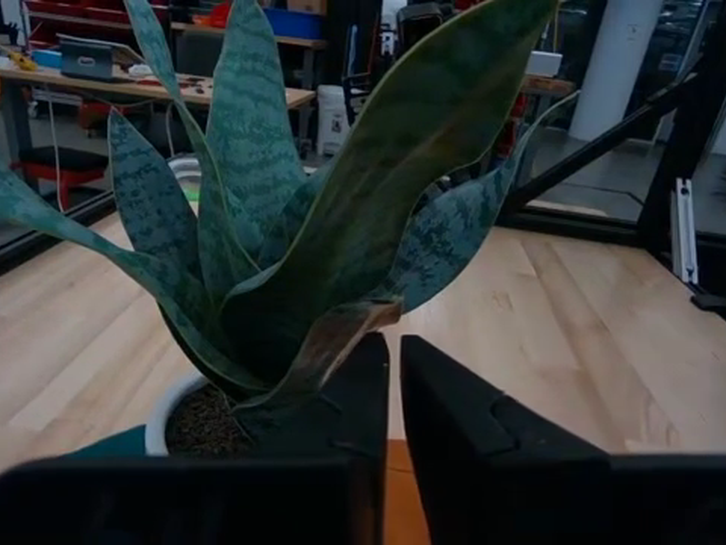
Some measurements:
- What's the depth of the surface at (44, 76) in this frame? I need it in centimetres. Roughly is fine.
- 216 cm
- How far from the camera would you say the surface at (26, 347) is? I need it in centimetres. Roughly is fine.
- 34 cm
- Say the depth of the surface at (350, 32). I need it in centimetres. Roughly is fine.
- 471 cm
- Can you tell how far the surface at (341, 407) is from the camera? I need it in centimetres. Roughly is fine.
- 7 cm
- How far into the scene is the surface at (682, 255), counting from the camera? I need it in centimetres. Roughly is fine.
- 65 cm
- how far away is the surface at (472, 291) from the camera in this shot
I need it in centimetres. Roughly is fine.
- 51 cm
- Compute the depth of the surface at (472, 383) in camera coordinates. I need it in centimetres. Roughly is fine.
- 8 cm
